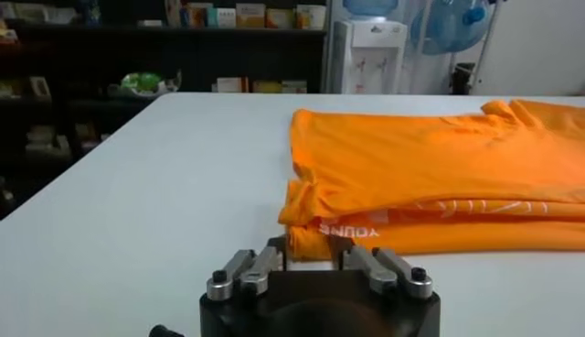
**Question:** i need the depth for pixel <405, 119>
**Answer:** Approx. 19 in

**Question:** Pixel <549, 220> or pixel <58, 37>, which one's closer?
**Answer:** Pixel <549, 220>

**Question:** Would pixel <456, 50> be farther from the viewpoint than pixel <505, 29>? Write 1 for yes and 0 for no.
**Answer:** 0

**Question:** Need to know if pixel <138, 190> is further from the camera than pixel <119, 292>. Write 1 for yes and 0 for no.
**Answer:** 1

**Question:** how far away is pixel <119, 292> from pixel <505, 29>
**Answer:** Approx. 88 in

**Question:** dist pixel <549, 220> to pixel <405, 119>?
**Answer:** Approx. 10 in

